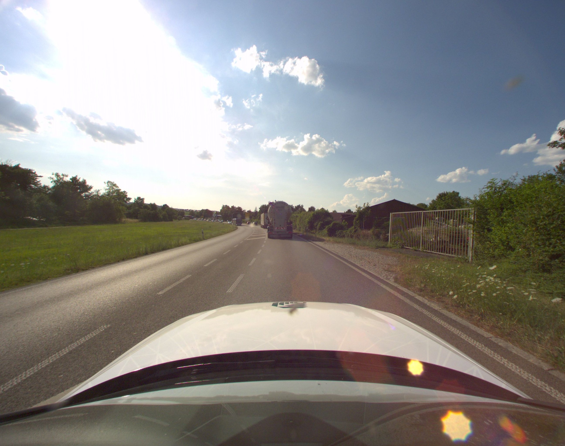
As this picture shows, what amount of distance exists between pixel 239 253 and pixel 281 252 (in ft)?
7.07

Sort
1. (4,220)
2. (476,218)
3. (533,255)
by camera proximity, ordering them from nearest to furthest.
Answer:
(533,255), (476,218), (4,220)

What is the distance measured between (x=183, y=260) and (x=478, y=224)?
13009mm

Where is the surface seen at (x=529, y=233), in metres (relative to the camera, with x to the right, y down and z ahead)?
(6.56, 0.32, 5.72)

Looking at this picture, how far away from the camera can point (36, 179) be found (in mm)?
46718

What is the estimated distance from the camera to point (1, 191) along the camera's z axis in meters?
38.0

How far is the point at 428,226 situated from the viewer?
12581mm

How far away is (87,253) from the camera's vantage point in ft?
36.5

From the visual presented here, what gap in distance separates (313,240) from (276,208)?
5.25m

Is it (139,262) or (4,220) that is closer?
(139,262)

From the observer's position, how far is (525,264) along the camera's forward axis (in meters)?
5.57

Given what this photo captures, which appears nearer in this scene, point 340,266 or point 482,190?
point 340,266

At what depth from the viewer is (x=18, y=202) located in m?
38.8

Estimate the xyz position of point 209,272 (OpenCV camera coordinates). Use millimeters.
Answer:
(-2408, 1577, 6583)

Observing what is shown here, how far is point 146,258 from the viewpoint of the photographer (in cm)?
1001

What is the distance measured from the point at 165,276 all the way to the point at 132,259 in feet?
16.6

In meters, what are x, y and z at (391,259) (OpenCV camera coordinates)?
(4.63, 1.66, 9.31)

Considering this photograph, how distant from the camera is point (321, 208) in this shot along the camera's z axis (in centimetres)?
3152

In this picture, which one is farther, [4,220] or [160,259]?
[4,220]

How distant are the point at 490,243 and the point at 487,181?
2669mm

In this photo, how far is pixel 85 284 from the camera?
18.3 ft

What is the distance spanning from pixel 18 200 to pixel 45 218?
6.83 m

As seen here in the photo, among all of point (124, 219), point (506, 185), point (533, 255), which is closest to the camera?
point (533, 255)
